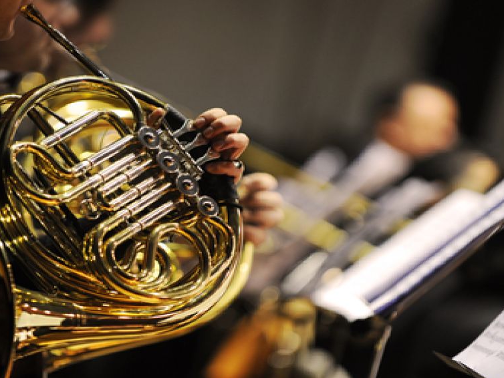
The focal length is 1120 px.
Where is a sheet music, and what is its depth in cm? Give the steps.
Position in the image: (398, 255)
Opposite edges: (327, 308), (479, 194)
Span in the image = √((479 - 327)² + (308 - 194)²) = 190 px
Physical span ≈ 28.0 cm
Distance = focal length · physical span / span in the image = 1120 · 28.0 / 190 = 165.1 cm
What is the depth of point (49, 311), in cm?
131.3
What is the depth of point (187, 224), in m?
1.41
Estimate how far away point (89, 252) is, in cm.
134.6
